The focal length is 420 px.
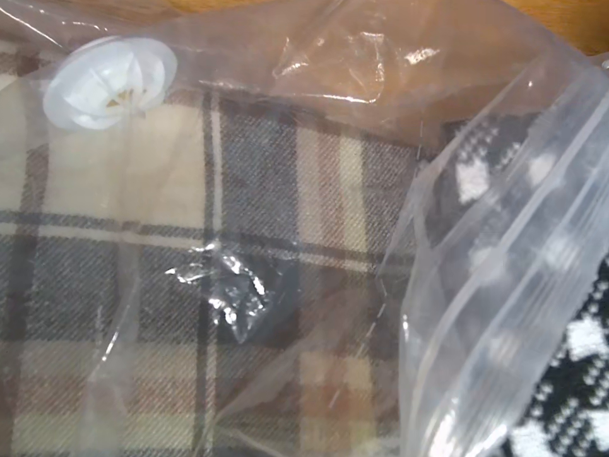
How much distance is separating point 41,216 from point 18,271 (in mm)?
26

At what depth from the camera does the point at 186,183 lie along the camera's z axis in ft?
0.79

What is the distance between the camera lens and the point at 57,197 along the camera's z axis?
0.23 metres

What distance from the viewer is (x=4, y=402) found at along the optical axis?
199 mm

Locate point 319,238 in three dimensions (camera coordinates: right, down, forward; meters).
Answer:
(0.011, 0.006, 0.239)

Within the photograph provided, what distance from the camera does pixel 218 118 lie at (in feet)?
0.85

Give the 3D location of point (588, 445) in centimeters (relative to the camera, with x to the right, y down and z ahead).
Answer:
(11.3, 8.2, 14.5)

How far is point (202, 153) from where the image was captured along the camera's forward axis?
251 mm

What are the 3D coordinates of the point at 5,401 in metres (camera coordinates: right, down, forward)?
(-0.121, 0.069, 0.200)

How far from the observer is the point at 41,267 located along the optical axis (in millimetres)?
217

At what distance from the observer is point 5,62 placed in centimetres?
27.1

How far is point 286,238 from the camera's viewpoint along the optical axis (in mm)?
235

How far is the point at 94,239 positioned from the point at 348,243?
123 millimetres

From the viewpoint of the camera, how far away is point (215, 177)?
24.3 cm
